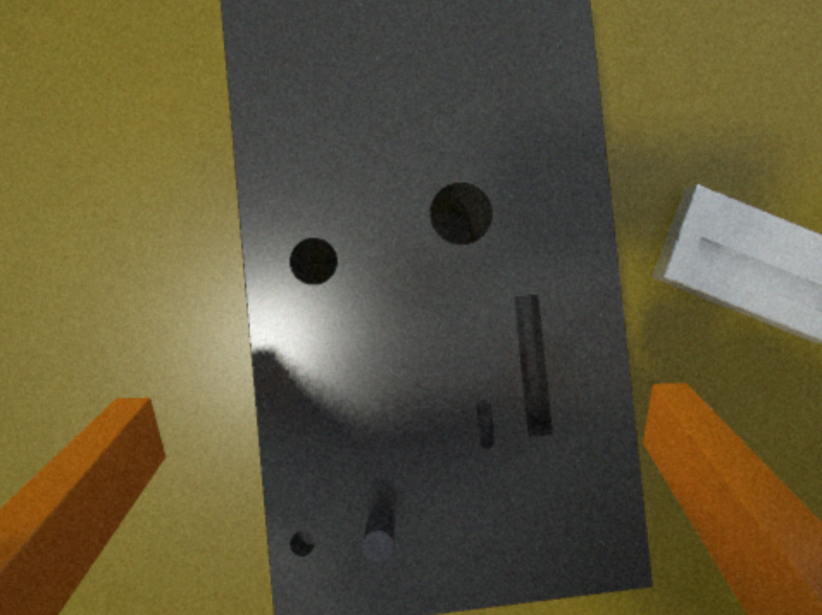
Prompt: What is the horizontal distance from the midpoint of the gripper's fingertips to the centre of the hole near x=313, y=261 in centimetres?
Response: 4

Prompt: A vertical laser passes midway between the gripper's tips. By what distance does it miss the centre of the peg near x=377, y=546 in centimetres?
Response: 4

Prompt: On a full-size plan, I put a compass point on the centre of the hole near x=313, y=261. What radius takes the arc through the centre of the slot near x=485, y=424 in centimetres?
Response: 7

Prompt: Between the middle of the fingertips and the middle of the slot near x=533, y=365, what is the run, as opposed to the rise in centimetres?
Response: 4

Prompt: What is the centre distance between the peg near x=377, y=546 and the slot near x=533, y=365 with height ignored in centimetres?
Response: 6

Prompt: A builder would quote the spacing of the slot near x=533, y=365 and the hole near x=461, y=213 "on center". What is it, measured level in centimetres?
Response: 5

